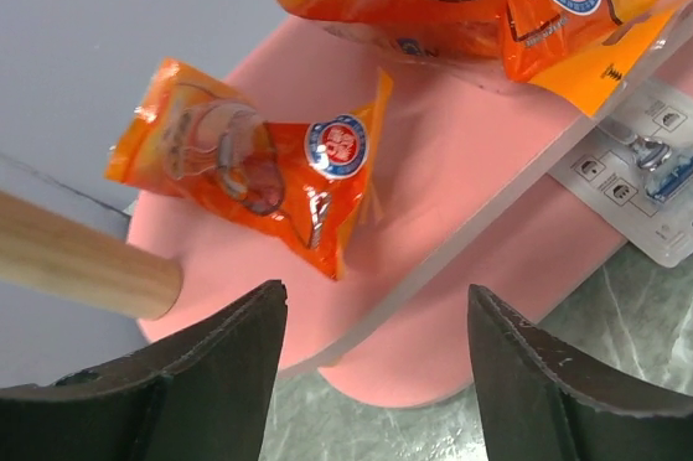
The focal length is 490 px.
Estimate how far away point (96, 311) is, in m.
0.48
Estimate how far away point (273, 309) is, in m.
0.13
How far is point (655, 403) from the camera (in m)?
0.06
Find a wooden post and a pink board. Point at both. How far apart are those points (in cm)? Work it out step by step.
Wooden post: at (51, 253), depth ≈ 17.8 cm
Pink board: at (444, 179), depth ≈ 19.6 cm
Offset across the image ≈ 15.0 cm
Depth offset = 19.6 - 17.8 = 1.8 cm
Total distance = √(offset across the image² + depth offset²) = √(15.0² + 1.8²) = 15.1 cm
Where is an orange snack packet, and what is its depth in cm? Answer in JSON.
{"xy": [290, 181], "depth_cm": 18.6}
